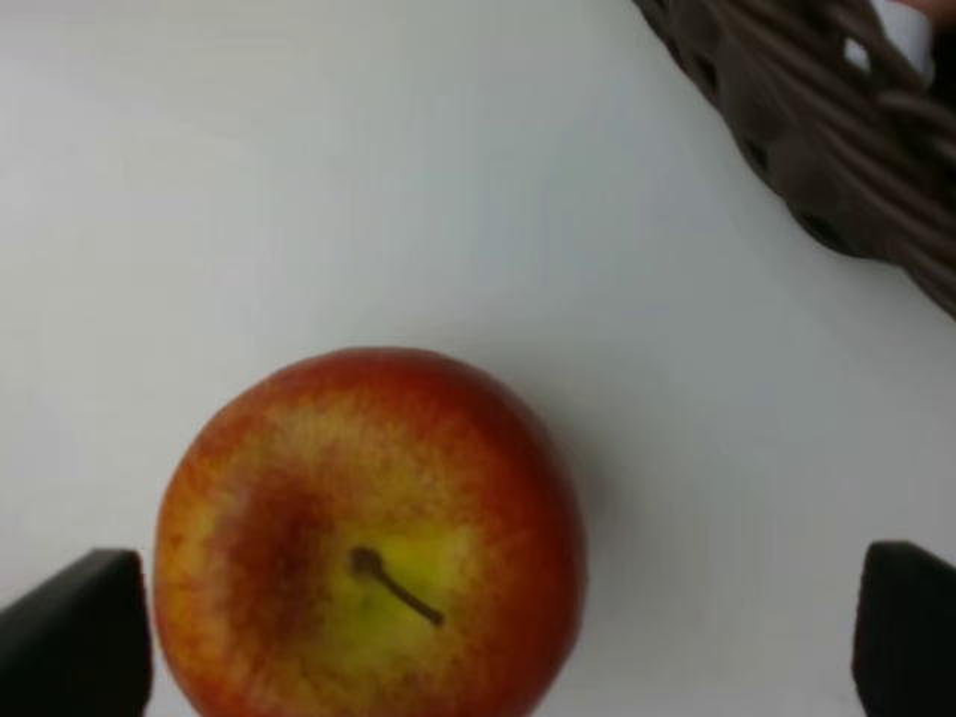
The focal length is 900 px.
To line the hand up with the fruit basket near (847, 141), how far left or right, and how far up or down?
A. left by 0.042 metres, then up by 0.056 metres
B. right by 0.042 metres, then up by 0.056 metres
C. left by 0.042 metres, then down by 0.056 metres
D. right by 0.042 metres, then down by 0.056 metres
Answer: B.
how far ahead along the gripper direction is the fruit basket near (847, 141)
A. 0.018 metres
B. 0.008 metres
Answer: A.
